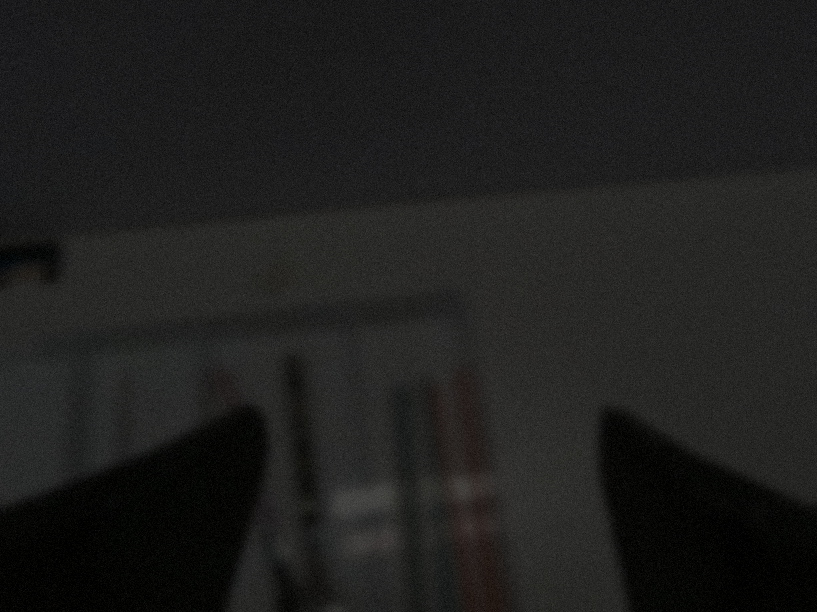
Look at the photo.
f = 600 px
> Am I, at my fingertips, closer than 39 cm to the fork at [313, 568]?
yes
